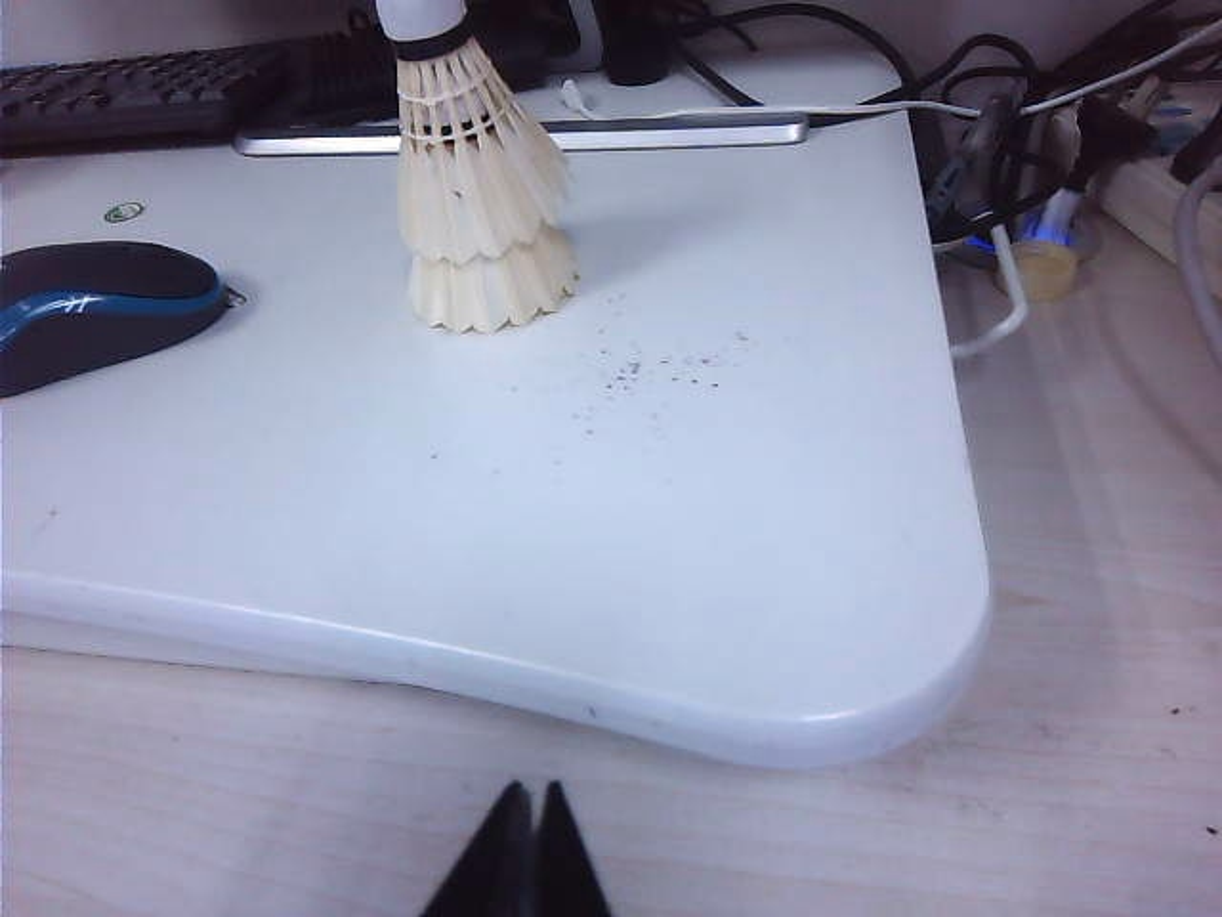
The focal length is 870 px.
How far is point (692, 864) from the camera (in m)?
0.214
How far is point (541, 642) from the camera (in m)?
0.199
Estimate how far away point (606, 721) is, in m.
0.193
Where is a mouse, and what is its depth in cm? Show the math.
Location: (86, 306)
Edges: (88, 243), (121, 360)
Size in the image = √((121 - 88)² + (360 - 243)²) = 122 px
Actual size ≈ 4.6 cm
Depth = focal length · actual size / size in the image = 870 · 4.6 / 122 = 32.8 cm
